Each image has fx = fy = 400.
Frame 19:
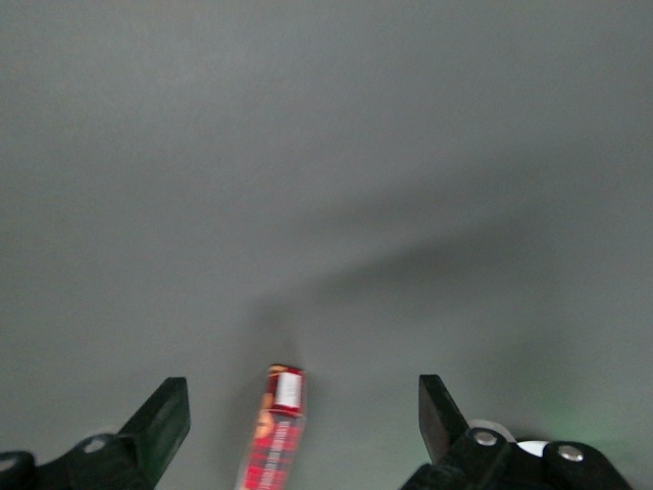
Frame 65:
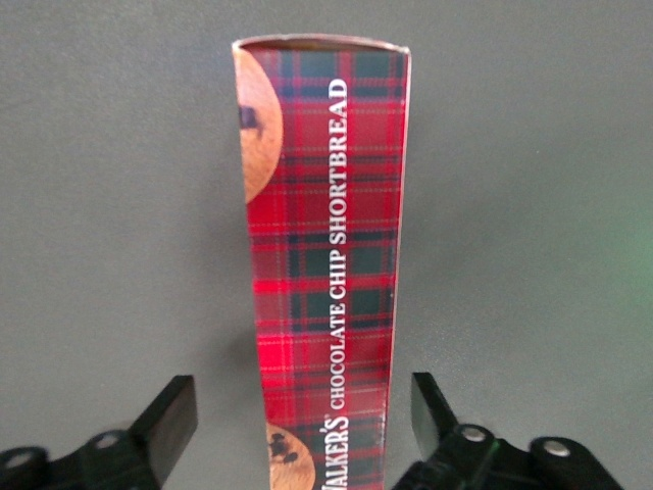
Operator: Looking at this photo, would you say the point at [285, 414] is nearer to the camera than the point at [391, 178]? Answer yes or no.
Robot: no
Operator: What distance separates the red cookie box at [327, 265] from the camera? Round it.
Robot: 11 centimeters
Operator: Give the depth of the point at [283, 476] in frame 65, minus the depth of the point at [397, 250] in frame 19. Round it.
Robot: -33 centimeters
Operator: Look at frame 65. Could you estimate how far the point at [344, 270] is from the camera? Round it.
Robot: 11 centimeters
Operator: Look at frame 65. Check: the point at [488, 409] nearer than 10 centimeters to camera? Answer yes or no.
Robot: no
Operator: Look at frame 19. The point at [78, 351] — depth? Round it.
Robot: 47 centimeters
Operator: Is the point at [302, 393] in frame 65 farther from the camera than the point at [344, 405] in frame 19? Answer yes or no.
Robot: no
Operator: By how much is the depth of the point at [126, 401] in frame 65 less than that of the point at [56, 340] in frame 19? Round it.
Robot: 25 centimeters
